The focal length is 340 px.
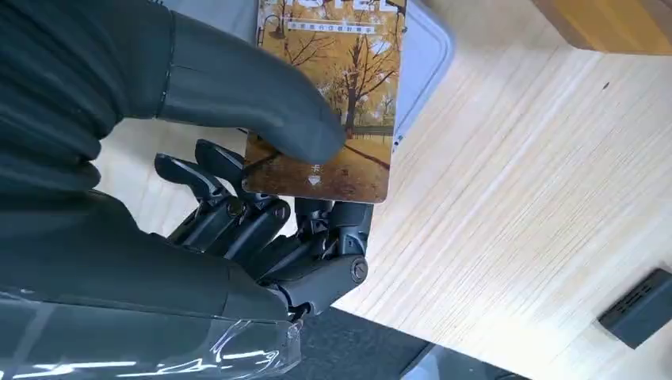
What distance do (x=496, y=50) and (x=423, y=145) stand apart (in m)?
0.06

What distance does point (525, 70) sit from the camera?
0.619ft

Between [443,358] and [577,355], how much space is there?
1.10m

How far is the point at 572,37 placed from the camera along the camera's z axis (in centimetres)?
17.6

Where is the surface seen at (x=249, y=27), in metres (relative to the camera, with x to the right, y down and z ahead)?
(-0.034, -0.065, 0.133)

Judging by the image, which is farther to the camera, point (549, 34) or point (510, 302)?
point (510, 302)

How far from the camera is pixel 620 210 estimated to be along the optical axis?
248 mm

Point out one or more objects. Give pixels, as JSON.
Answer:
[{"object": "card", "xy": [333, 96]}]

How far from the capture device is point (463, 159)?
0.20 metres

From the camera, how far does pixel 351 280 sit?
0.13 m

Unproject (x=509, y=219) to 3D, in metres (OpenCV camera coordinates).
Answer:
(0.117, 0.018, 0.231)

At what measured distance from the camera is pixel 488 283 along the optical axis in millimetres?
254

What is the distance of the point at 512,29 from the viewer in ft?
0.58

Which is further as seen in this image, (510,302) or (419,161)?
(510,302)

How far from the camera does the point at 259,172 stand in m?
0.12

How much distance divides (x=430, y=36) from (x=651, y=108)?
0.17 metres

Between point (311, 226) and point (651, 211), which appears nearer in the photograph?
point (311, 226)
